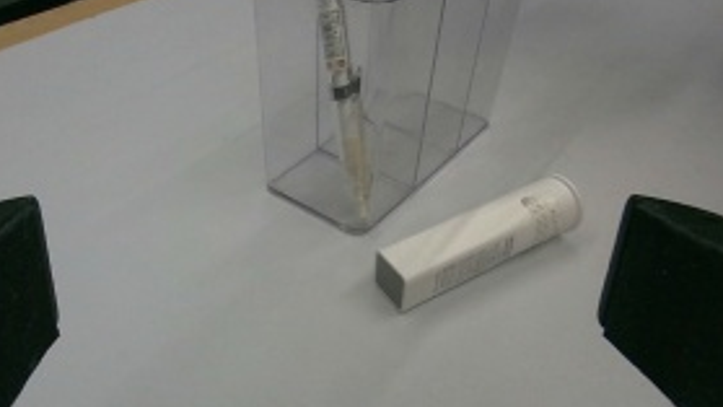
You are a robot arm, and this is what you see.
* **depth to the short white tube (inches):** 8.5
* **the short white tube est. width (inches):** 0.9
